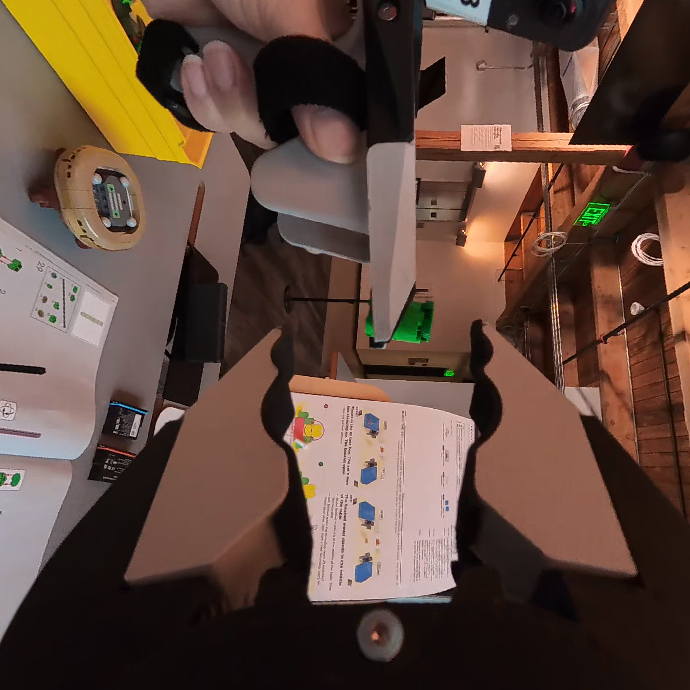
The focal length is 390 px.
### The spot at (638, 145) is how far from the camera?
That's 115.6 in.

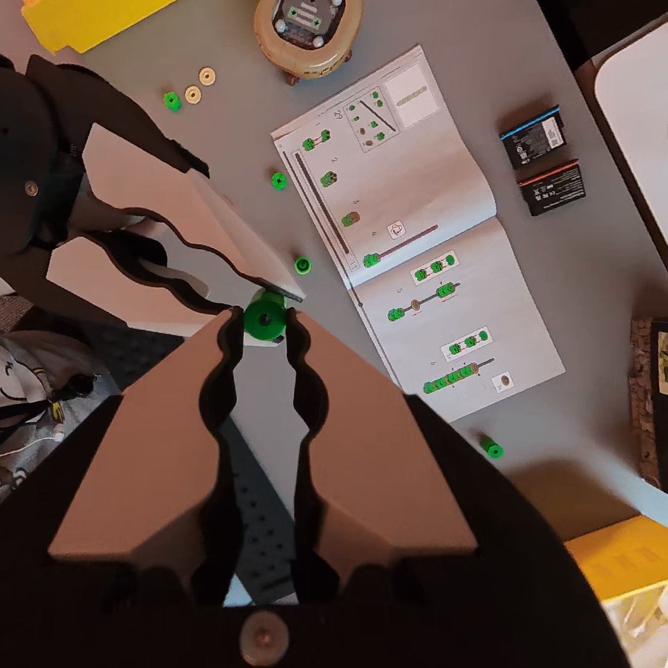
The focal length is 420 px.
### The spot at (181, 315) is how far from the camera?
That's 6.2 in.

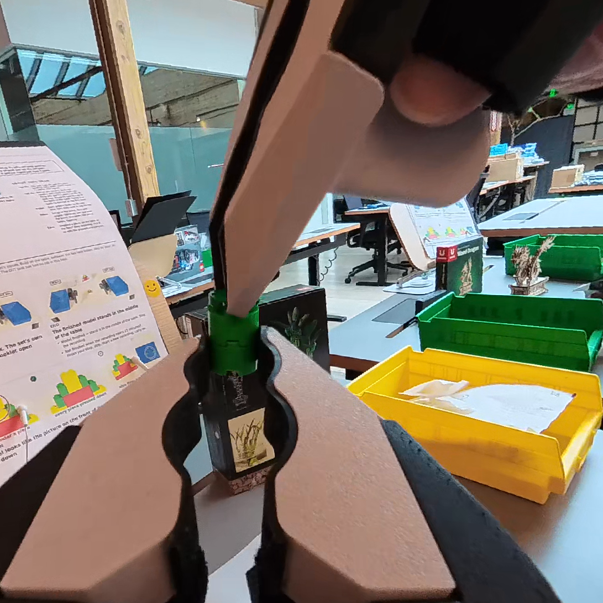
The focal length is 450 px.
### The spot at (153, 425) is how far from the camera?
That's 3.4 in.

